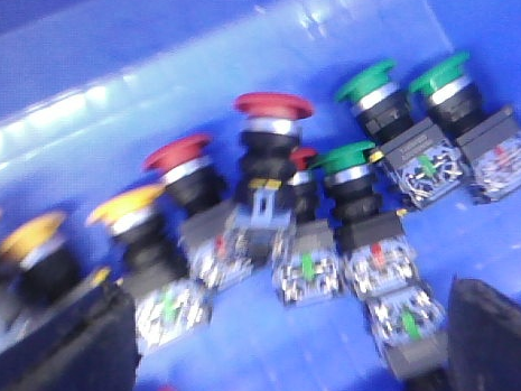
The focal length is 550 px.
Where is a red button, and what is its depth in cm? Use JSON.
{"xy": [256, 104], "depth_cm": 24.6}
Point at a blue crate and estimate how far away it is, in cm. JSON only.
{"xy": [131, 49], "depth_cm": 30.7}
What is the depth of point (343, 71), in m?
0.313
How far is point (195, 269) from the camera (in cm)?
26.9
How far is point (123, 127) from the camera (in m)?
0.301
